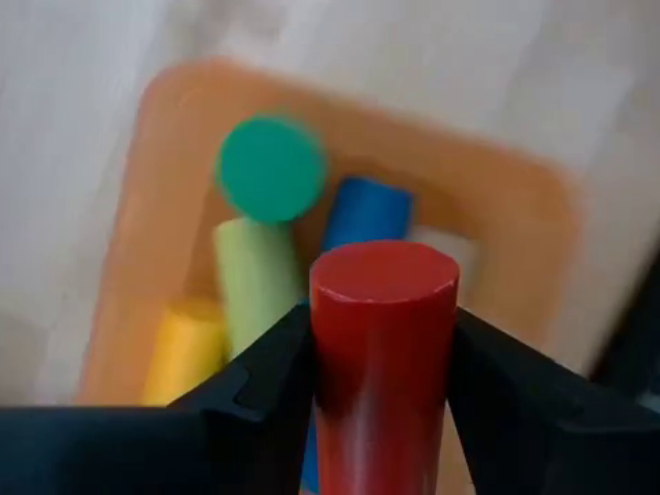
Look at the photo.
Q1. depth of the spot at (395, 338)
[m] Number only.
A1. 0.076

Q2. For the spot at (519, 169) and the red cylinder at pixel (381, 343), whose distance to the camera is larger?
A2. spot at (519, 169)

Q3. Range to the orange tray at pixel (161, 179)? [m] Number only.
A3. 0.183

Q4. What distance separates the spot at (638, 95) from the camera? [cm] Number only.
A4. 19.2

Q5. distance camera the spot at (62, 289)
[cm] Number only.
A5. 18.8

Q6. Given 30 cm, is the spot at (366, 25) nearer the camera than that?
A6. Yes.

